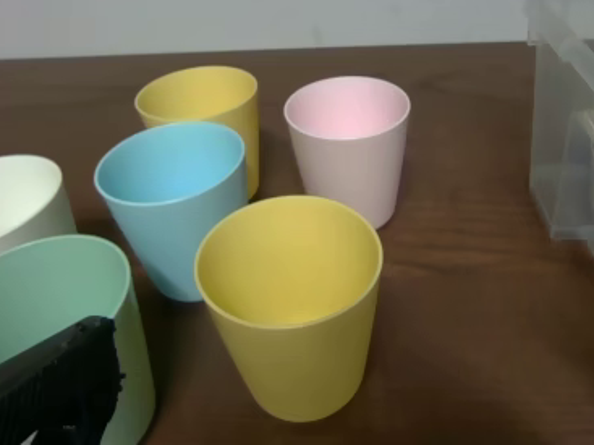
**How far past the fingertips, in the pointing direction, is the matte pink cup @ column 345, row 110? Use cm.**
25.9 cm

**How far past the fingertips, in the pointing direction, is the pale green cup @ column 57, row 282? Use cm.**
11.4 cm

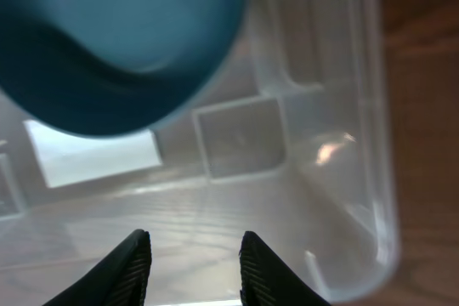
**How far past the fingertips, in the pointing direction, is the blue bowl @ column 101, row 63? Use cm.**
14.6 cm

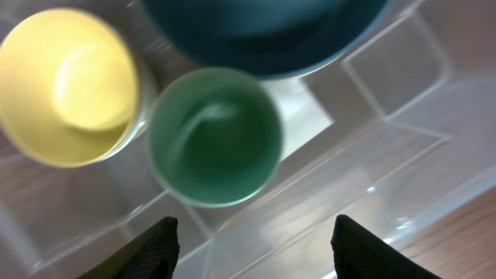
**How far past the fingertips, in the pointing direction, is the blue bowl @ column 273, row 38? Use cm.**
15.0 cm

